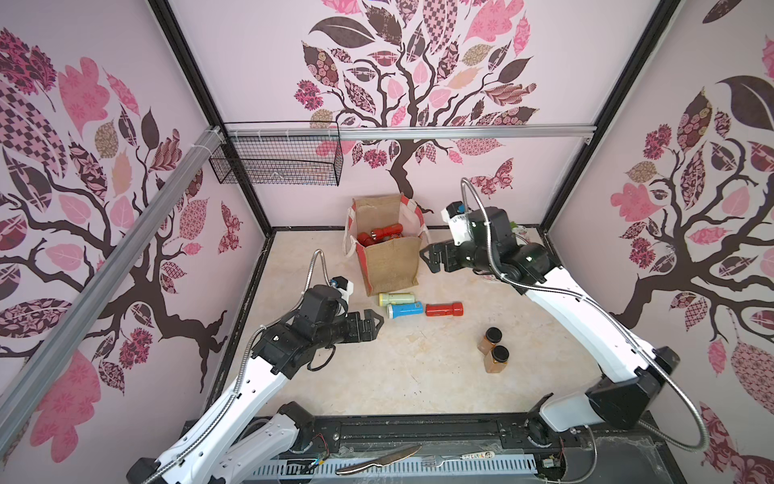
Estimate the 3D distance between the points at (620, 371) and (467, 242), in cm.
33.3
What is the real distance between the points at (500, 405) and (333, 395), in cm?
46.7
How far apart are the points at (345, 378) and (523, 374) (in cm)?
52.3
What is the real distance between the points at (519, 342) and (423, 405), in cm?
36.1
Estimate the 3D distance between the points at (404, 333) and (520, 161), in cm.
75.0
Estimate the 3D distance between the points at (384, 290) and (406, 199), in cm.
32.8
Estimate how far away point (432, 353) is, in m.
0.90
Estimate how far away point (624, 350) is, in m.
0.42
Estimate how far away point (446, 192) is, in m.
1.18
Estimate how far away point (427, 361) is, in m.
0.88
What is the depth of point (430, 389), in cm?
83.1
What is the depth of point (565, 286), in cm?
46.8
